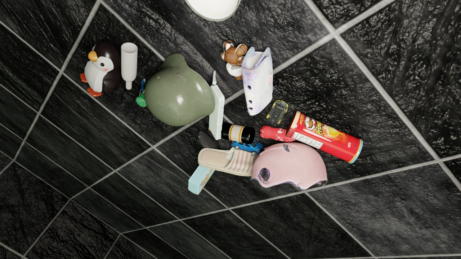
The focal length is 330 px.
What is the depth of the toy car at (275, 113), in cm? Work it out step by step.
Endpoints: (283, 101), (272, 121)
Physical size ~ 7.4 cm
Size in the image = sqrt((283 - 272)**2 + (121 - 101)**2) = 23 px
Depth = focal length * physical size / size in the image = 330 * 7.4 / 23 = 106.2 cm
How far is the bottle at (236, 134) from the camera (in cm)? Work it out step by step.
Endpoints: (221, 130), (254, 136)
Physical size ~ 12.3 cm
Size in the image = sqrt((254 - 221)**2 + (136 - 130)**2) = 34 px
Depth = focal length * physical size / size in the image = 330 * 12.3 / 34 = 119.4 cm
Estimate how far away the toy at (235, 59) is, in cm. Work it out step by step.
Endpoints: (243, 43), (236, 79)
Physical size ~ 10.5 cm
Size in the image = sqrt((243 - 236)**2 + (79 - 43)**2) = 37 px
Depth = focal length * physical size / size in the image = 330 * 10.5 / 37 = 93.6 cm
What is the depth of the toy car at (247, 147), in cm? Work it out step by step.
Endpoints: (232, 141), (261, 151)
Physical size ~ 11.1 cm
Size in the image = sqrt((261 - 232)**2 + (151 - 141)**2) = 31 px
Depth = focal length * physical size / size in the image = 330 * 11.1 / 31 = 118.2 cm
